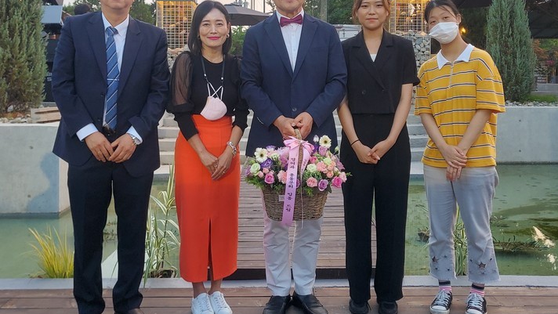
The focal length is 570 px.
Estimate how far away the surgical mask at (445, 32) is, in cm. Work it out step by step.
Endpoints: (428, 33), (459, 33)
Real span ≈ 14.8 cm
Span in pixels = 459 − 428 = 31 px
Depth = focal length × real span / span in pixels = 570 × 14.8 / 31 = 272.1 cm
